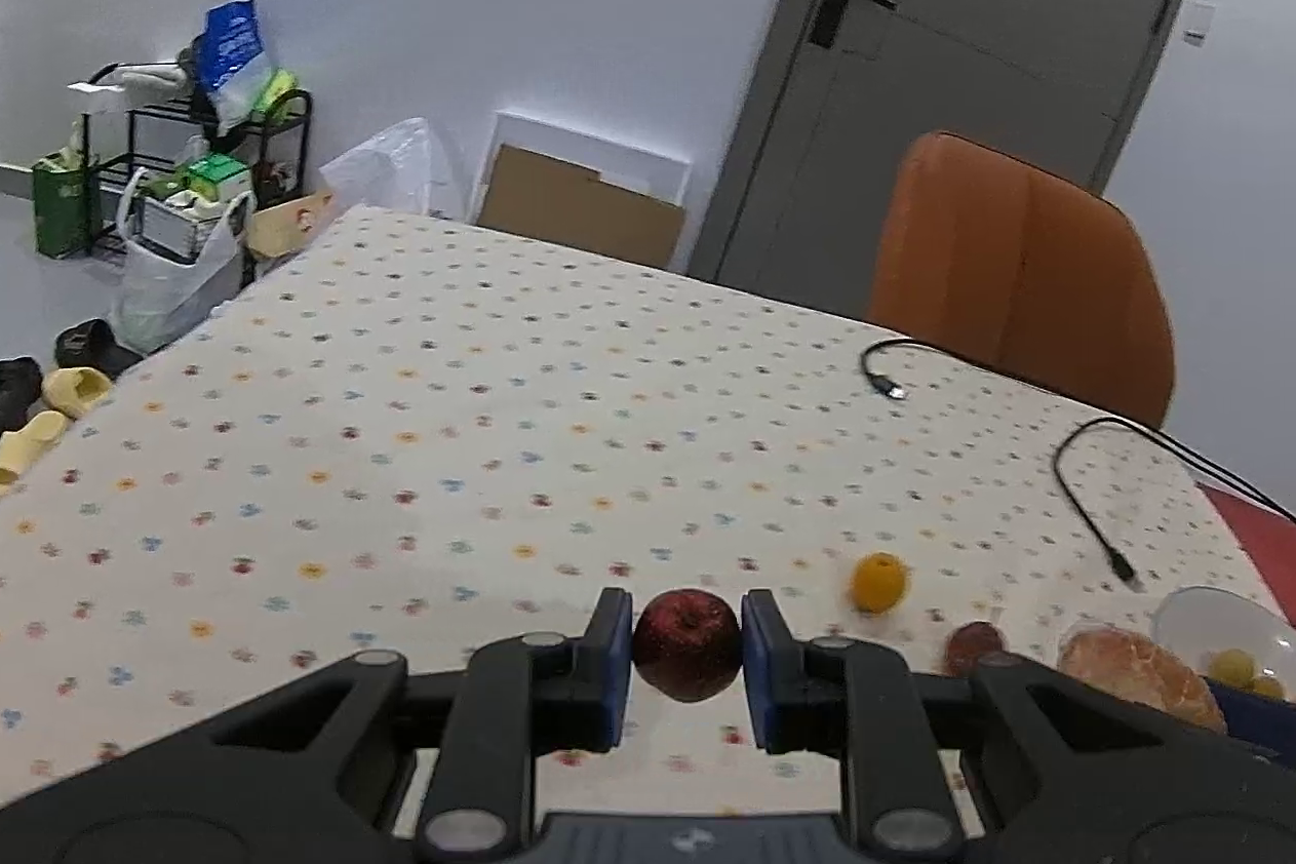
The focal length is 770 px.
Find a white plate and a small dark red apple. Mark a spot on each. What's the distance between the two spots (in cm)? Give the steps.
White plate: pixel (1198, 623), depth: about 32.8 cm
Small dark red apple: pixel (684, 646), depth: about 13.5 cm
Difference in the image plane: about 27.5 cm
Depth difference = 32.8 - 13.5 = 19.3 cm
Total distance = sqrt(difference in the image plane^2 + depth difference^2) = sqrt(27.5^2 + 19.3^2) = 33.6 cm
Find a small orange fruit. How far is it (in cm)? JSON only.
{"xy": [878, 586], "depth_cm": 30.8}
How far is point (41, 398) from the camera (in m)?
1.13
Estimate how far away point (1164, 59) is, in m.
1.40
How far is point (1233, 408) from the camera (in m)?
1.09
